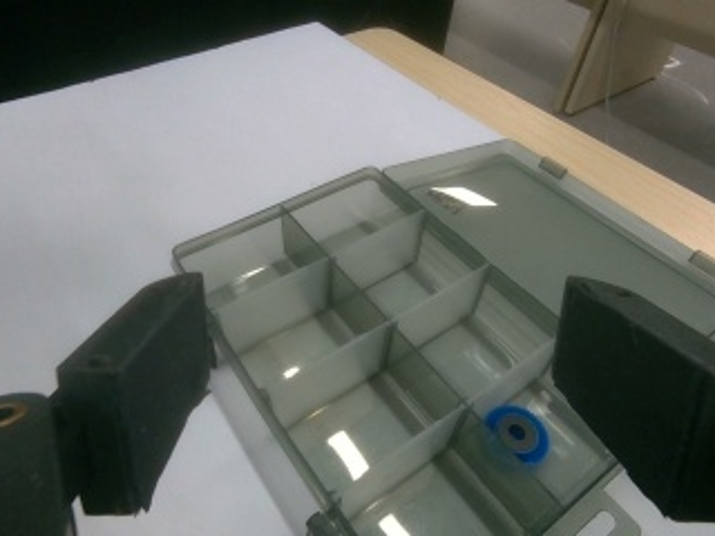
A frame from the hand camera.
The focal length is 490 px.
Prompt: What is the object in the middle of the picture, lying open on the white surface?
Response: It is a see-through, grey-tinted plastic organizer box with several compartments.

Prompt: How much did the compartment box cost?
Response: The photo gives no way to tell what the box cost.

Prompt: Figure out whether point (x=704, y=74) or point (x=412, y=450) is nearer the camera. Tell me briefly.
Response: Point (x=412, y=450).

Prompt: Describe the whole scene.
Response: An open, tinted plastic box with divided compartments sits on a white surface, with a blue ring-shaped object in one compartment. Two dark gripper fingers reach in from the left and right sides. Behind the box are a light wooden edge and a grey floor.

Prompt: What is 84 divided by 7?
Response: 84 divided by 7 is 12.

